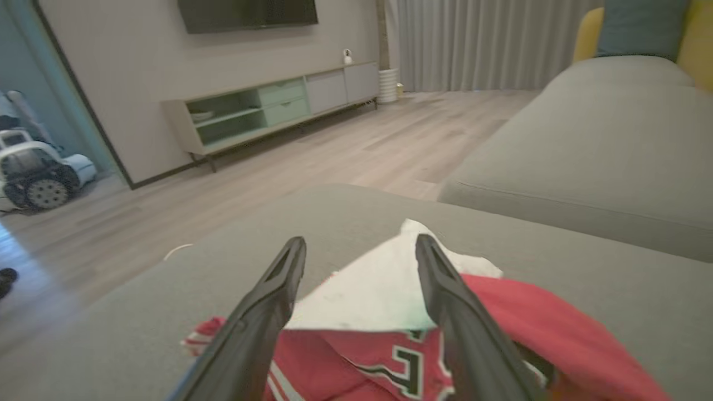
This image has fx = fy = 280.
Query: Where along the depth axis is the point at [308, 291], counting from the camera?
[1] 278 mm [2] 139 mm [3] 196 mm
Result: 1
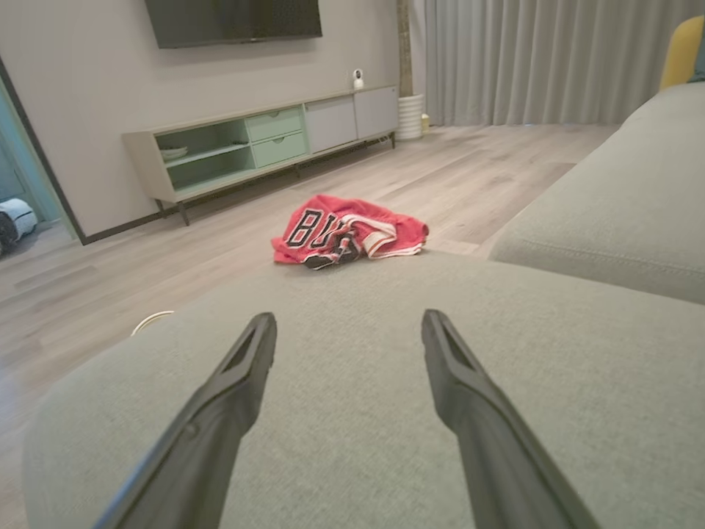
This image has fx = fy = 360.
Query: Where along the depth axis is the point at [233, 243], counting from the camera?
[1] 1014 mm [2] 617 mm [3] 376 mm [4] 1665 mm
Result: 4
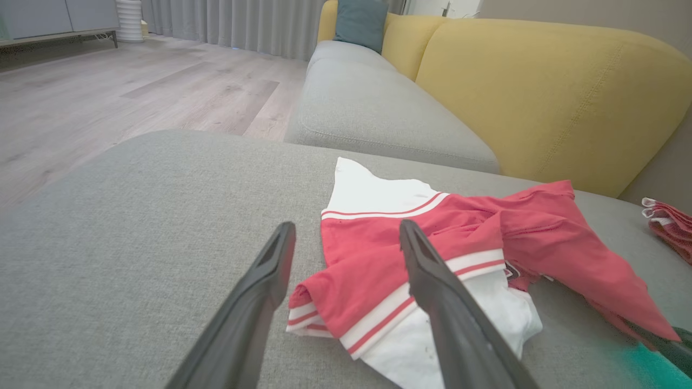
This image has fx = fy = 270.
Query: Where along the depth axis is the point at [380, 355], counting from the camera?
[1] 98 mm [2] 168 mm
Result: 2
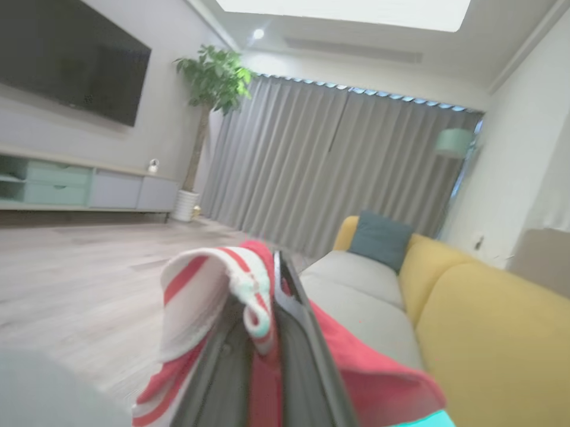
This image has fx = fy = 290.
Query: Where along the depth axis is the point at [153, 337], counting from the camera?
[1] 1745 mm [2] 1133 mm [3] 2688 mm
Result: 2
